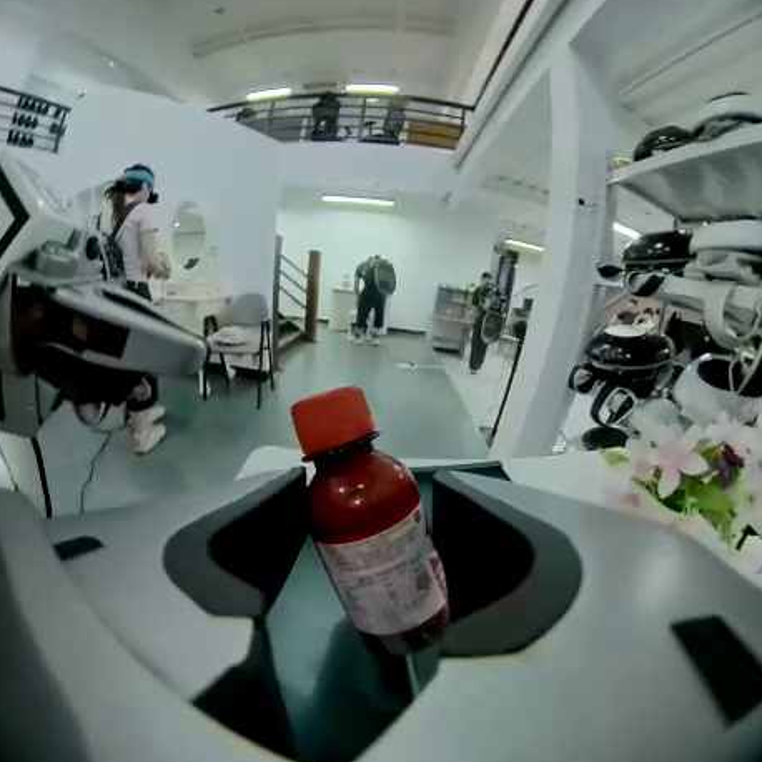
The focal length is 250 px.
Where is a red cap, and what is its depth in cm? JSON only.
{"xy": [333, 420], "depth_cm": 8.6}
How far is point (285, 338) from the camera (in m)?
3.391
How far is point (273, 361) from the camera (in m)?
2.342
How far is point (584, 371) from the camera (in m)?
0.800
